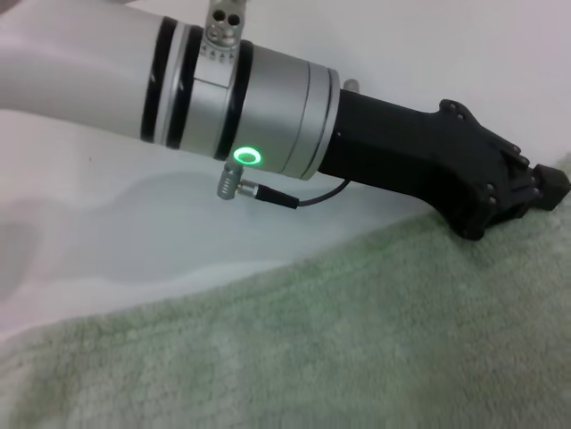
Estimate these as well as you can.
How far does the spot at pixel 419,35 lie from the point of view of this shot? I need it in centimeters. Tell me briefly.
From the viewpoint of this photo, the spot at pixel 419,35 is 45.0 centimeters away.
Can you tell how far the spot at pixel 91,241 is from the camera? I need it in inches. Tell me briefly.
The distance between the lens and the spot at pixel 91,241 is 13.7 inches.
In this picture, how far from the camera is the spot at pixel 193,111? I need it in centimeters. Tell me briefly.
In camera coordinates, the spot at pixel 193,111 has a depth of 23.0 centimeters.
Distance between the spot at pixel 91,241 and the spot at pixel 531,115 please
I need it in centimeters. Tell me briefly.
The spot at pixel 91,241 and the spot at pixel 531,115 are 30.3 centimeters apart.
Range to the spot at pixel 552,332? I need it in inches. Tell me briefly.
The estimated depth of the spot at pixel 552,332 from the camera is 10.2 inches.
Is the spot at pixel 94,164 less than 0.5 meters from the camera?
Yes
